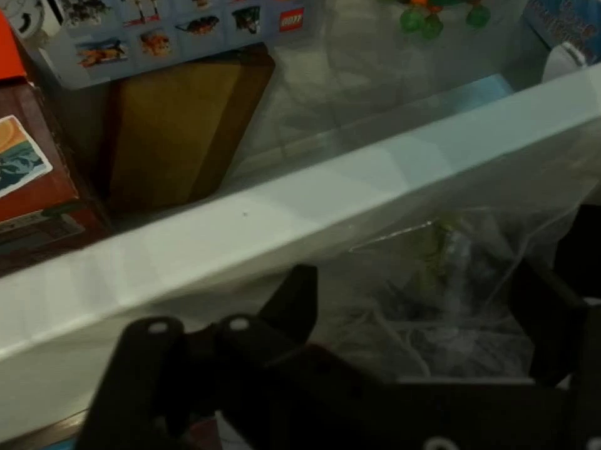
Which of these two is further from the camera: the brown box at (183, 124), point (47, 371)?
The brown box at (183, 124)
Compared with point (32, 363), is the LEGO box at (183, 37) farther from the camera?
Yep
Compare the depth of point (267, 286) and point (494, 310). Which is farther?
Point (494, 310)
In this image, which is closer: point (277, 145) or point (229, 242)?
Point (229, 242)
What's the spatial distance between the LEGO box at (183, 37) and the brown box at (183, 124) in cm? Write numbers in words.
Thirteen centimetres
